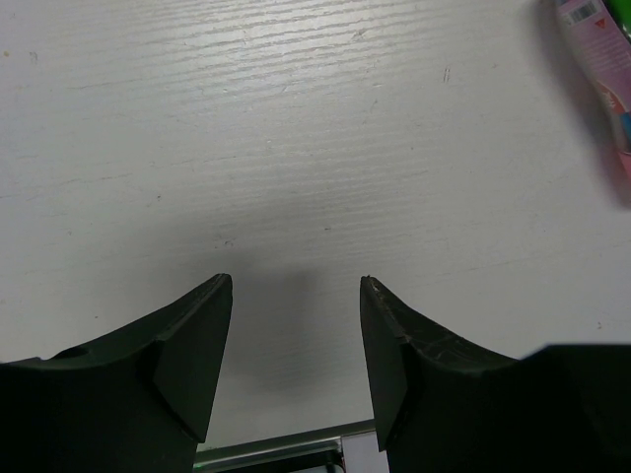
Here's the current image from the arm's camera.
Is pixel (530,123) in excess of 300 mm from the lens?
No.
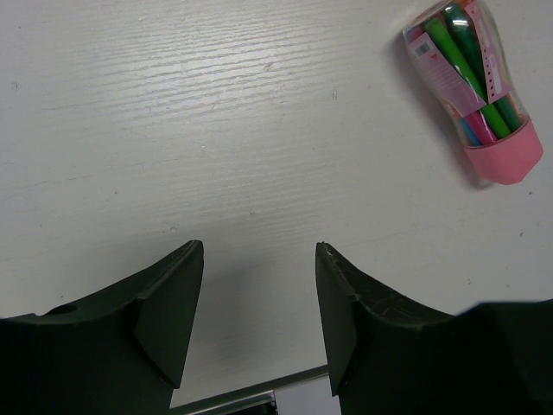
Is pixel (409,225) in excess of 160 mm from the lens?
Yes.
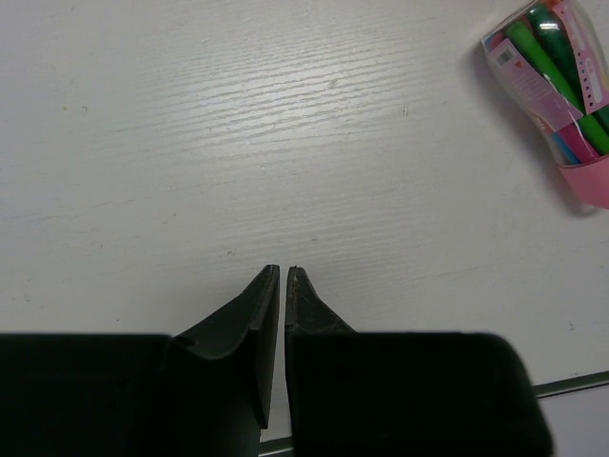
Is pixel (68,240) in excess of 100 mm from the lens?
Yes.
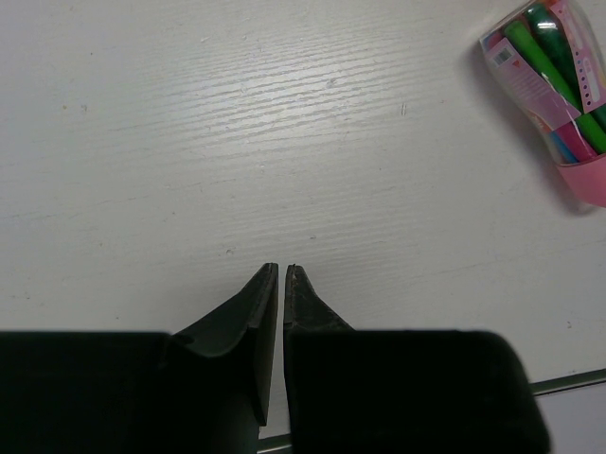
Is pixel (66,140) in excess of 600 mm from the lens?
No.
